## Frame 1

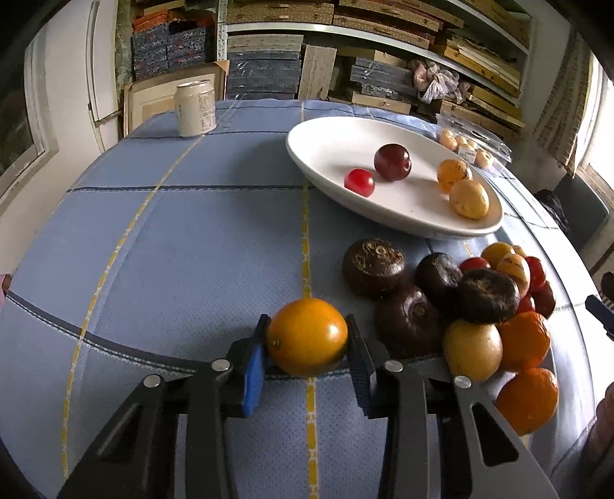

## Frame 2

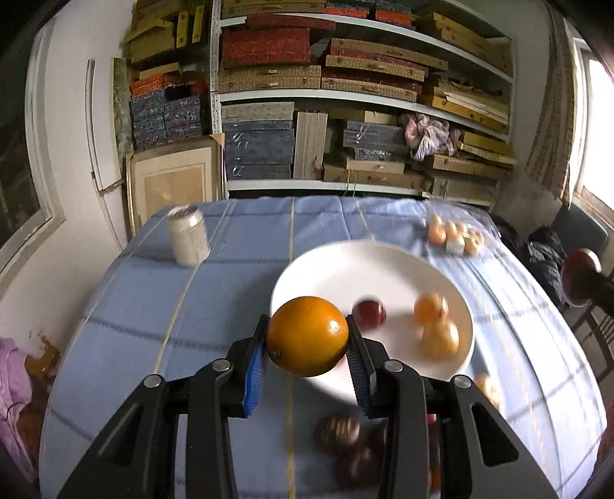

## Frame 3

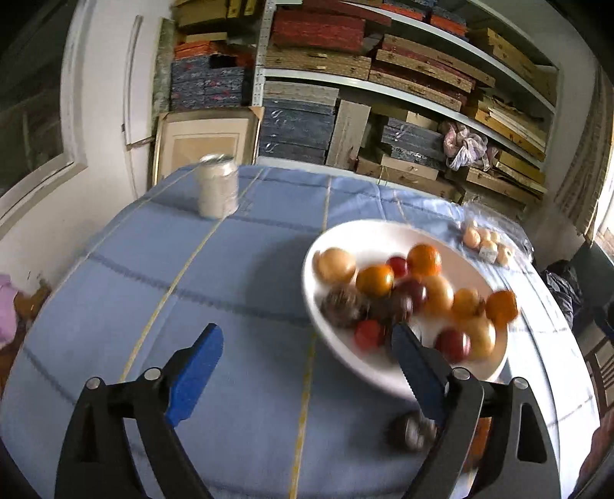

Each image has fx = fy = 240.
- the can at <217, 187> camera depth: 304 mm.
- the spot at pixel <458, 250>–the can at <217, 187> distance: 420 mm.
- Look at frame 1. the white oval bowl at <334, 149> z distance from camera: 267 mm.
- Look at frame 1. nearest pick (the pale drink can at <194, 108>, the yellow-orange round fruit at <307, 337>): The yellow-orange round fruit.
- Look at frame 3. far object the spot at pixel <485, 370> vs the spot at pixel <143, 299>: The spot at pixel <143, 299>.
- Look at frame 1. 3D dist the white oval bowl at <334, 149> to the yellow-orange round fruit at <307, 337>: 244 mm.
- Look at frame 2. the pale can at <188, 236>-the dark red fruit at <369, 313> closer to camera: The dark red fruit.
